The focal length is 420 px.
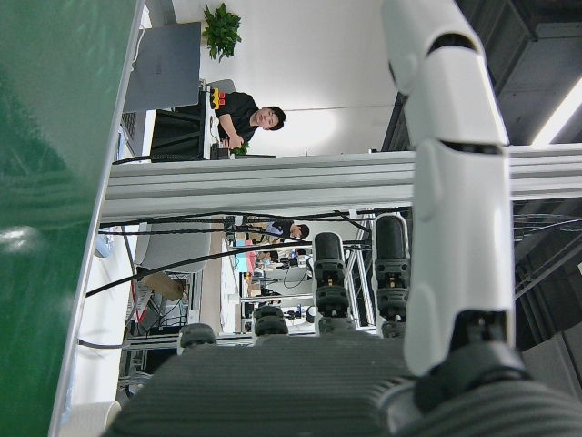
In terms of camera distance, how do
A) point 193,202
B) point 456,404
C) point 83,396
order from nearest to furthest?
point 456,404 < point 193,202 < point 83,396

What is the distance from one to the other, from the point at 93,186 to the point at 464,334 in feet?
0.88

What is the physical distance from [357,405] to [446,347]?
1.9 centimetres

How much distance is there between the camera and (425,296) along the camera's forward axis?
0.08 metres

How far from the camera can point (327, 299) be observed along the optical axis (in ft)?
0.71

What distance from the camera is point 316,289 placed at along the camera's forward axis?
0.729 feet

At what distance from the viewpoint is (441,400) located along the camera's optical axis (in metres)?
0.07

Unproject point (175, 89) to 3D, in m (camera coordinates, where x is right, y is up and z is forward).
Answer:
(-0.309, 0.350, 1.120)

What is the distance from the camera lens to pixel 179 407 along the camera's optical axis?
7.6 centimetres

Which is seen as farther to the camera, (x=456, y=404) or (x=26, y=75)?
(x=26, y=75)

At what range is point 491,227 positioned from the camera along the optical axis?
0.07m

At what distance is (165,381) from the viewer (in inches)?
3.32

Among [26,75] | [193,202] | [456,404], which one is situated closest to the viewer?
[456,404]

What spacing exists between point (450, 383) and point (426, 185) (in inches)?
1.42

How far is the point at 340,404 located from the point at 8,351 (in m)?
0.17

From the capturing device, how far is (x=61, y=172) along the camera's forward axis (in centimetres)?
23.7

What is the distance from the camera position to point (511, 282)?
74 millimetres

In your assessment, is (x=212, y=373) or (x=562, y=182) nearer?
(x=212, y=373)

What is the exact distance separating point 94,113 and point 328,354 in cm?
26.1

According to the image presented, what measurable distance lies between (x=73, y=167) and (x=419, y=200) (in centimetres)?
23.1

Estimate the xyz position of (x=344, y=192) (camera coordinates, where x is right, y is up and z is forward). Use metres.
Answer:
(0.058, 0.032, 0.470)

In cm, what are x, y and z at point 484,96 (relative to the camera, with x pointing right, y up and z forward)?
(3.8, 2.5, 8.4)

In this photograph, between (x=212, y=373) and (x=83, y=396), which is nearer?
(x=212, y=373)
